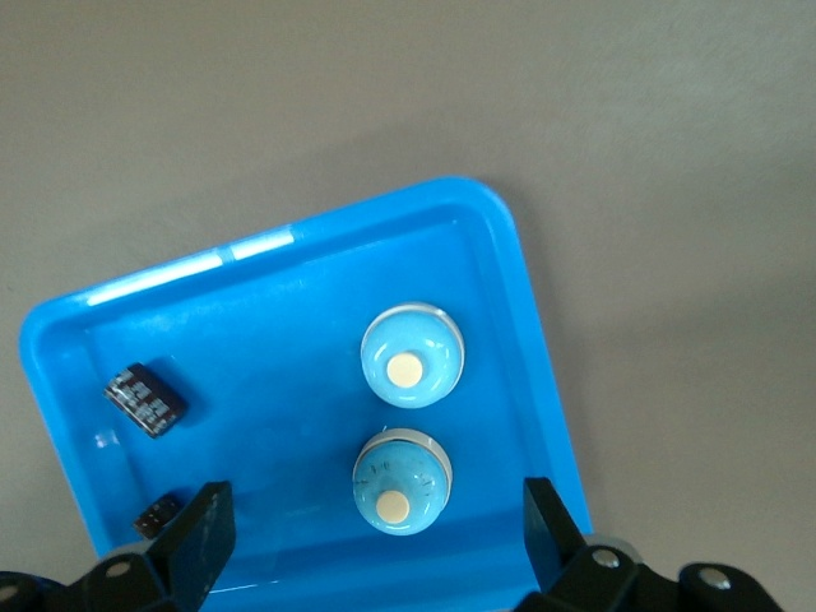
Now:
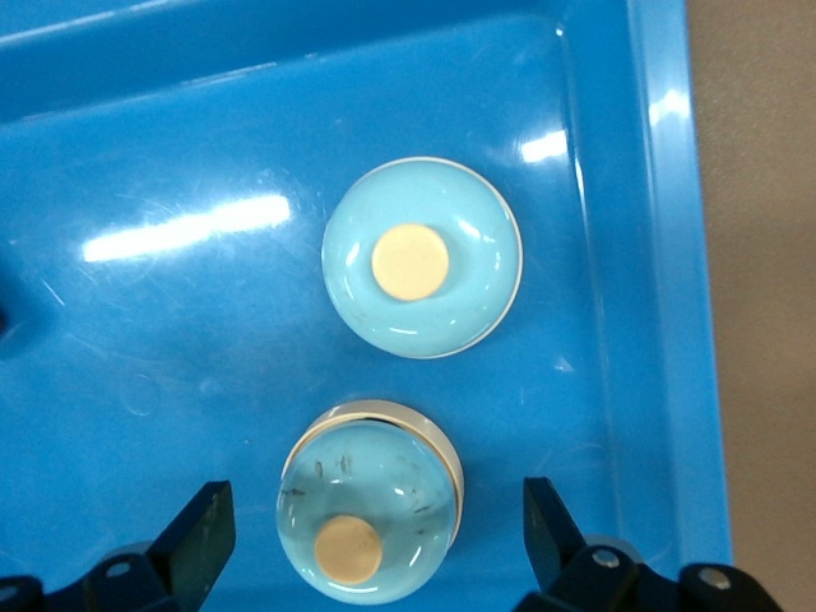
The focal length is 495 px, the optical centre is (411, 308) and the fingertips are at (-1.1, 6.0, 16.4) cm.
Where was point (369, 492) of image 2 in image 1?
[400, 478]
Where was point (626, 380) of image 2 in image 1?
[521, 405]
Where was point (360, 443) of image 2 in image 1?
[392, 454]
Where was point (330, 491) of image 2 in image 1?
[380, 479]
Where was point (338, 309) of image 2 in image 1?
[373, 389]
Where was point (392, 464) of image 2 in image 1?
[409, 463]
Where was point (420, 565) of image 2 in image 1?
[429, 511]
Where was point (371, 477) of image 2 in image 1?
[400, 470]
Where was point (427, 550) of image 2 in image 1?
[432, 503]
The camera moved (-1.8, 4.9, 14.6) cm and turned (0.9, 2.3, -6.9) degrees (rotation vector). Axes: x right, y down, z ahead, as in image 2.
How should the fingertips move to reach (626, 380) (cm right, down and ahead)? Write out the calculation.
Same point in image 1: (521, 405)
Lens distortion: small
Corrected for the turn = (521, 405) rotated by (-0.9, -2.3, 6.9) degrees = (488, 424)
Parallax in x = 488 - 626 = -138 px
Pixels from centre = 488 - 411 = 77 px
Depth = (focal length * move right - pixels from centre * move ahead) / parallax = (495 * (-1.8) - 77 * 14.6) / (-138) = (-891 - 1124.2) / (-138) = -2015.2 / (-138) = 14.6 cm
Right of the camera = (x - centre x) * depth / focal length = (626 - 411) * 14.6 / 495 = 6.3 cm
Down from the camera = (y - centre y) * depth / focal length = (380 - 308) * 14.6 / 495 = 2.1 cm
From the fingertips = (right, down, depth) - fingertips = (6.3, 2.1, 14.6) - (-1.1, 6.0, 16.4) = (7.4, -3.9, -1.8) cm
Between the fingers? no
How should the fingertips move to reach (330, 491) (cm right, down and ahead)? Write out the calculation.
Same point in image 1: (380, 479)
Lens distortion: small
Corrected for the turn = (380, 479) rotated by (-0.9, -2.3, 6.9) degrees = (339, 482)
Parallax in x = 339 - 330 = 9 px, too small to triangulate
Depth ≈ 14.4 cm
Right of the camera = (x - centre x) * depth / focal length = (330 - 411) * 14.4 / 495 = -2.4 cm
Down from the camera = (y - centre y) * depth / focal length = (491 - 308) * 14.4 / 495 = 5.3 cm
From the fingertips = (right, down, depth) - fingertips = (-2.4, 5.3, 14.4) - (-1.1, 6.0, 16.4) = (-1.3, -0.7, -2.0) cm
Between the fingers? yes
